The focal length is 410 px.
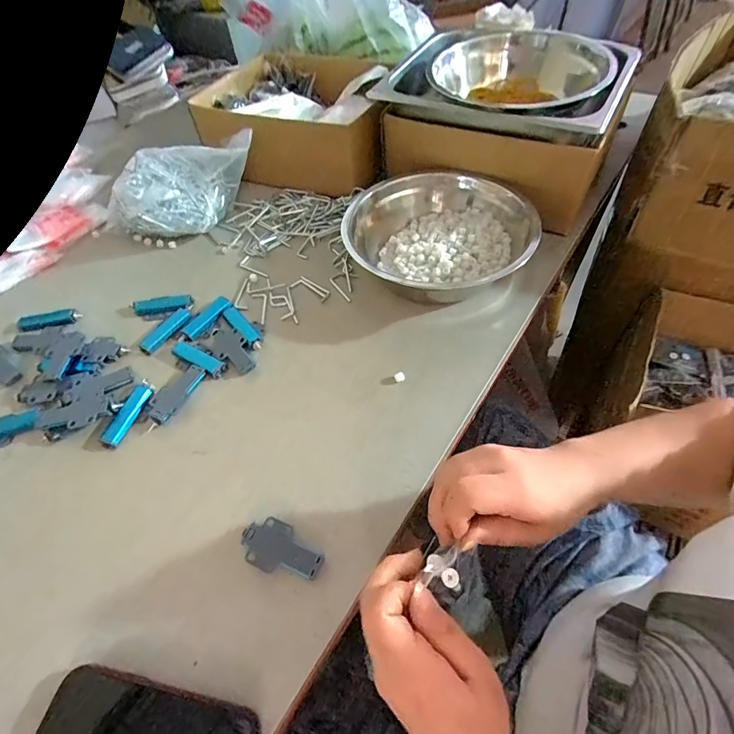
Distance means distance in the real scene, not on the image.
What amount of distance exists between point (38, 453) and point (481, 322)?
53.8 cm

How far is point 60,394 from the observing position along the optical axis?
49.1 centimetres

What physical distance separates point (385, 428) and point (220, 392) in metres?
0.20

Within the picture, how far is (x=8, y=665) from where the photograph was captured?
1.085ft

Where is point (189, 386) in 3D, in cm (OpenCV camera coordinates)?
(-21.1, 2.3, 48.3)

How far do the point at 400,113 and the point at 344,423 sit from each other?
461 mm

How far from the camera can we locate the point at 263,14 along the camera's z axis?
2.833ft

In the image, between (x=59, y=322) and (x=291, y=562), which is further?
(x=59, y=322)

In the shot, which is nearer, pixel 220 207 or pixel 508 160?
pixel 508 160

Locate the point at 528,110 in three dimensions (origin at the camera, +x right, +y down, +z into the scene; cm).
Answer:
(19.9, -31.5, 49.9)

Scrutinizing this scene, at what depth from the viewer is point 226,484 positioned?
416mm

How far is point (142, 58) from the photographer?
103.4 centimetres

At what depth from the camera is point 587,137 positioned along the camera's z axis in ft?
1.59

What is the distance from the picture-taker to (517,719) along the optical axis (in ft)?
1.28

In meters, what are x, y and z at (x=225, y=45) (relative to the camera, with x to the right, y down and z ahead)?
(-0.487, -1.103, 1.391)

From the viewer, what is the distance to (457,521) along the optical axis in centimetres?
26.3

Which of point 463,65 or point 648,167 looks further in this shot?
point 463,65

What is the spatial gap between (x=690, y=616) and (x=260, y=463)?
36.2 cm

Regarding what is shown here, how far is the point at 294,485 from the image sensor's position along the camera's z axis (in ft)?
1.34

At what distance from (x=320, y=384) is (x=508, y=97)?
0.58 m

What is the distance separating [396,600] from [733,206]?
60.1cm

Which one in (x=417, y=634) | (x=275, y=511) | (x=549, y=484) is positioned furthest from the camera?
(x=275, y=511)

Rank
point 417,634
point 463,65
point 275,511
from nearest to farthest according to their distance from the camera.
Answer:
point 417,634
point 275,511
point 463,65
